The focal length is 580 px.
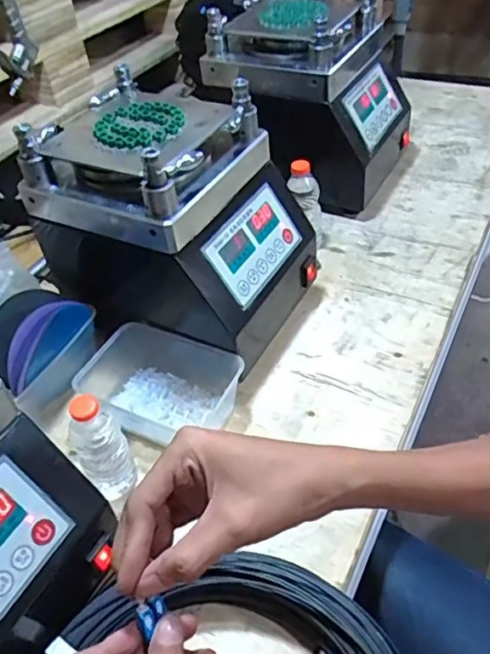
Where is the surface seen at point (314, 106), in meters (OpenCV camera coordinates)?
(0.102, -0.325, 0.844)

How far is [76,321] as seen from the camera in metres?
0.712

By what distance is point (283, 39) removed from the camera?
2.745 feet

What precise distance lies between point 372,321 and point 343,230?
0.710 feet

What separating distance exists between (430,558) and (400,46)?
2132 millimetres

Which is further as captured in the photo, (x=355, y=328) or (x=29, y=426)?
(x=355, y=328)

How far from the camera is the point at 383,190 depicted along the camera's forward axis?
1.009m

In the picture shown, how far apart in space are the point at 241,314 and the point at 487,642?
0.402 m

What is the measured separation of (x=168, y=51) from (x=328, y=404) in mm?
1035

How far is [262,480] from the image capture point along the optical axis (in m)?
0.331

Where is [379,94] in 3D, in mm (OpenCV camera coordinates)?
(219, -376, 928)

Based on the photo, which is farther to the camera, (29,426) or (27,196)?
(27,196)

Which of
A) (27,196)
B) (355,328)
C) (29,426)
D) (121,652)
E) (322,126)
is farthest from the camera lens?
(322,126)

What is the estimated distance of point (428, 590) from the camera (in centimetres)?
58.9

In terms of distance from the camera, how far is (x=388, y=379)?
2.345ft

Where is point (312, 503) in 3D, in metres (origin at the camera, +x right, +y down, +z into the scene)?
(0.039, 0.102, 0.335)

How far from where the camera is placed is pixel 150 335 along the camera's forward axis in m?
0.714

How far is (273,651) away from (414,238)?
637mm

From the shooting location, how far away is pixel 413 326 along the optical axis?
77.6 centimetres

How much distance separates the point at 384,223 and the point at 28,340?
0.591 metres

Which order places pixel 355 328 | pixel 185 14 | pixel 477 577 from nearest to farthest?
pixel 477 577 → pixel 355 328 → pixel 185 14

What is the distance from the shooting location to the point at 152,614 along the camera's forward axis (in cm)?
32.9

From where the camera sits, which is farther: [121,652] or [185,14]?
[185,14]
